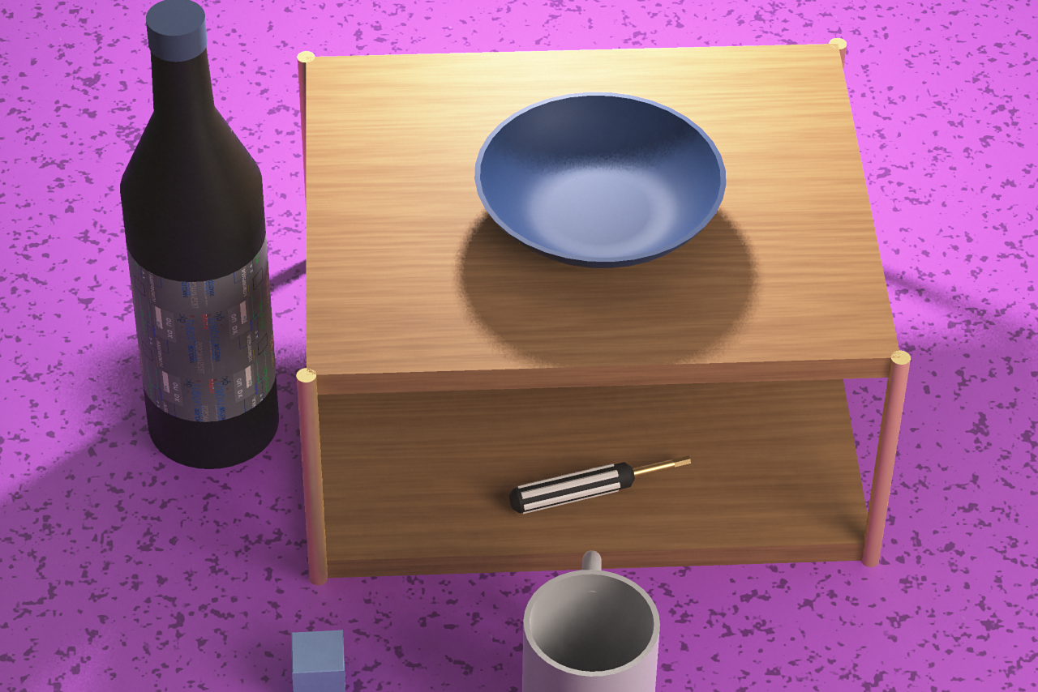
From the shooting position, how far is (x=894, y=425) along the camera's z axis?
5.016 feet

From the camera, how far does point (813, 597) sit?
1.60 m

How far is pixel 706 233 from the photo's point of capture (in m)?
1.56

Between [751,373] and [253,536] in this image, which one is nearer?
[751,373]

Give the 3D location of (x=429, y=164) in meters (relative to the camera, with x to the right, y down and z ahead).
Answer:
(-0.049, -0.100, 1.598)

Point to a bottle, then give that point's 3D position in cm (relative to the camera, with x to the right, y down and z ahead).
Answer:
(198, 261), at (-17.0, -4.5, 153.9)

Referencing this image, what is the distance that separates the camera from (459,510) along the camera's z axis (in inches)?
63.70

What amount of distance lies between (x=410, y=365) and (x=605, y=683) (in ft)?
0.63

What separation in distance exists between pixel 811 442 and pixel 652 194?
185 millimetres

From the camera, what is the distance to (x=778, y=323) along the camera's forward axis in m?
1.51

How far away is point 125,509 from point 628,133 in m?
0.35

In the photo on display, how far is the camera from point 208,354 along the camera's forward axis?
1.59 meters

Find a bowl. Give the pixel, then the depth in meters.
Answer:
[600,179], 1.585 meters

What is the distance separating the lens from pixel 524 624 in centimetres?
146.5

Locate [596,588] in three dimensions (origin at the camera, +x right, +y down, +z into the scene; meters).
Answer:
(0.040, 0.125, 1.496)

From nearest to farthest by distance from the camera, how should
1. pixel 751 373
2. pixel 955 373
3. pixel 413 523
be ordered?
pixel 751 373 → pixel 413 523 → pixel 955 373

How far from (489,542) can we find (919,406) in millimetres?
278

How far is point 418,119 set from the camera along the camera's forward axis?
162.4 cm

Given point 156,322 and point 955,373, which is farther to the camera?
point 955,373
